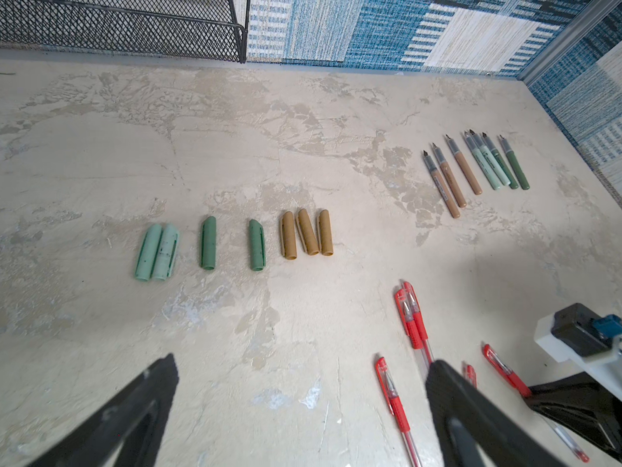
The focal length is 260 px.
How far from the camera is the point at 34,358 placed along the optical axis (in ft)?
0.72

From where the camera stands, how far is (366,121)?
464 mm

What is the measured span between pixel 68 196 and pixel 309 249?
27.6cm

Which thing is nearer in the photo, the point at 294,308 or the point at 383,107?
the point at 294,308

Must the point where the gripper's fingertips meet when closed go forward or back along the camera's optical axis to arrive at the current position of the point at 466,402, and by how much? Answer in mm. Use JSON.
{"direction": "back", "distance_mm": 20}

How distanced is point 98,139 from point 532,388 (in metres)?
0.60

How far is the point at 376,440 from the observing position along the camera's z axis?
0.893ft

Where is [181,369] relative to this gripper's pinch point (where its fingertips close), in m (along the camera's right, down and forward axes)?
(-0.119, 0.072, 0.152)

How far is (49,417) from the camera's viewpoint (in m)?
0.21

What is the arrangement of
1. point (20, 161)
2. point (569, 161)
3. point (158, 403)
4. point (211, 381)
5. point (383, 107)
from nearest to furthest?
point (158, 403) < point (211, 381) < point (20, 161) < point (383, 107) < point (569, 161)

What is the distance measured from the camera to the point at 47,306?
0.24m

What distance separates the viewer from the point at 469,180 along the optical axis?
47.1cm

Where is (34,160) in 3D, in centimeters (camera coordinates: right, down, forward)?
(-31.4, -7.8, 28.2)

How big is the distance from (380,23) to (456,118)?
0.23 meters

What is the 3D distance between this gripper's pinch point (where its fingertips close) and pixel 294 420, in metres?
0.20

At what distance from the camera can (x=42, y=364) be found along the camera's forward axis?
220 mm

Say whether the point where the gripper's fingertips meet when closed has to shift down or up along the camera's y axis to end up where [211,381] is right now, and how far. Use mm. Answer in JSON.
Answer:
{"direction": "down", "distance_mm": 84}

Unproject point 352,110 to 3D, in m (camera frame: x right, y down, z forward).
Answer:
(0.073, -0.207, 0.466)

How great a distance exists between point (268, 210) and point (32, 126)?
0.30 meters

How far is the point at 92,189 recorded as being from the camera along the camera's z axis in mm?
288

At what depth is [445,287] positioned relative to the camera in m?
0.37

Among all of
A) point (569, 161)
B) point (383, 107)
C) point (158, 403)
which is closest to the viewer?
point (158, 403)

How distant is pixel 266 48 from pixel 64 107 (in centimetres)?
32.0

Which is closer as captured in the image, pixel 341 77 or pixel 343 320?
pixel 343 320

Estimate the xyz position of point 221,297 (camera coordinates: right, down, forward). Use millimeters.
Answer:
(-98, 64, 282)

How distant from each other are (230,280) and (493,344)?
0.35 meters

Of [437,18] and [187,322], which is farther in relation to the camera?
[437,18]
